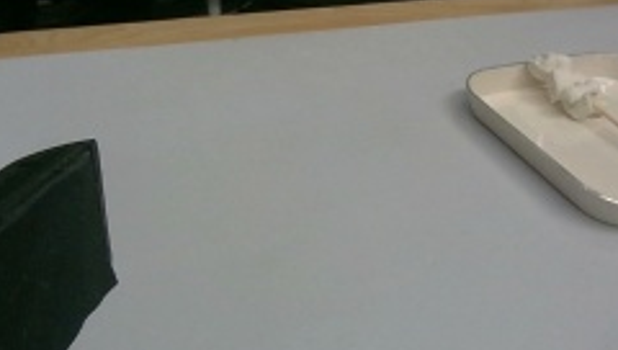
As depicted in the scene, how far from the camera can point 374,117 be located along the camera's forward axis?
1.162 ft

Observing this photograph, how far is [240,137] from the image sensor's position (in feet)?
1.089

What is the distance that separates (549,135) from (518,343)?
0.535 ft

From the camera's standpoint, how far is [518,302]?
9.40 inches

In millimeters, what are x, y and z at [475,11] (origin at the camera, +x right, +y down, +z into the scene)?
(169, -167, 555)

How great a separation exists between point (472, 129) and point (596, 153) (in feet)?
0.240

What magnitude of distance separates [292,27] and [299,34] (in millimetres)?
64

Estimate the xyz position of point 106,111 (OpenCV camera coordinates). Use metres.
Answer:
(-0.126, -0.040, 0.350)

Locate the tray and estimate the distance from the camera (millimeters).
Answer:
(554,171), 290 millimeters

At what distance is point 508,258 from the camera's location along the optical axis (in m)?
0.259

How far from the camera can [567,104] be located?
1.172ft

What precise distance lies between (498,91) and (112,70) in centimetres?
27.0

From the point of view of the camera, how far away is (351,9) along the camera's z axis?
21.66 inches

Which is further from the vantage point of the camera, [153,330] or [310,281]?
[310,281]

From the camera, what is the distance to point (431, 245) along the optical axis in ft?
0.870

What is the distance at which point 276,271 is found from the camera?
25.0 centimetres

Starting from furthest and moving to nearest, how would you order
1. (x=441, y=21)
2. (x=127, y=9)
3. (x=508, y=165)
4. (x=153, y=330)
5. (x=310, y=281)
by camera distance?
1. (x=127, y=9)
2. (x=441, y=21)
3. (x=508, y=165)
4. (x=310, y=281)
5. (x=153, y=330)

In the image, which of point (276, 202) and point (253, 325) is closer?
point (253, 325)
